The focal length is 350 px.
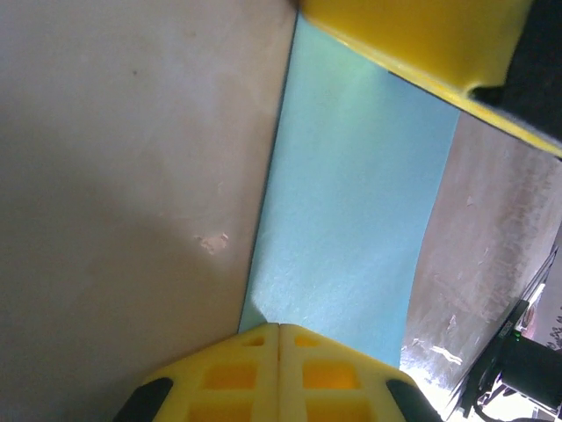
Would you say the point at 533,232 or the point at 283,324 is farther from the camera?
the point at 533,232

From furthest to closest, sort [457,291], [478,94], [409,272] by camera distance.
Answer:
[457,291] → [409,272] → [478,94]

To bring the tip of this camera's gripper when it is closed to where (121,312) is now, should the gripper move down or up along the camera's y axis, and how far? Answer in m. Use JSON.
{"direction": "up", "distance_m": 0.017}

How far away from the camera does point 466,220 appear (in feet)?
0.61

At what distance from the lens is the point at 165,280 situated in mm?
65

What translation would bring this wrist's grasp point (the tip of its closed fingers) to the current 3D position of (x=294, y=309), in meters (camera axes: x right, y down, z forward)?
(0.005, -0.007, 0.004)

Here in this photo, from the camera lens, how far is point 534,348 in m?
0.39

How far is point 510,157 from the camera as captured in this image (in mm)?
211

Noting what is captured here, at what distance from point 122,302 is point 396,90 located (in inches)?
3.56

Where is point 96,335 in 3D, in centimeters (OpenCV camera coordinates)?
(-3.1, 2.1, 5.9)

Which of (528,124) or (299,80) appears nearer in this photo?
(528,124)

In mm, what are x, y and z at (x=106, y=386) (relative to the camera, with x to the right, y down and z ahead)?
(-31, 32, 63)

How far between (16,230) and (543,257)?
0.64 meters

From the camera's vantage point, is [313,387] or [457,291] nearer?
[313,387]

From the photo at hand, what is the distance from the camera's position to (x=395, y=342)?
0.541 feet

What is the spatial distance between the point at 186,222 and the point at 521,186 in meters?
0.28

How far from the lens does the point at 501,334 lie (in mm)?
405

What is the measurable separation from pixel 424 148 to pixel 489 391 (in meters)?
0.38

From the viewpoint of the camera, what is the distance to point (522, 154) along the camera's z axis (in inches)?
9.12

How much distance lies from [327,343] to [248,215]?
3.4cm

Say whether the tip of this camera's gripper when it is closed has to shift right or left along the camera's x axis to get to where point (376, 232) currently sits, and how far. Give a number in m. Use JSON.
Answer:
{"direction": "right", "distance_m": 0.034}

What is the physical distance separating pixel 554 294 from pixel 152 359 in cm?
78.9

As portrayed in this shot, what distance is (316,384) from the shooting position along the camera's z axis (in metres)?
0.07

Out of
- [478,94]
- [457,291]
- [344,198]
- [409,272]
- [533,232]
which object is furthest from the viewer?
[533,232]

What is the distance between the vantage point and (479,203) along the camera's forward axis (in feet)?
0.64

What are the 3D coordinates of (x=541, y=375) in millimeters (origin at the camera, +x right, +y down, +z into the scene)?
(291, 177, 373)

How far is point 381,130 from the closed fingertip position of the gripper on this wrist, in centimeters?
6.7
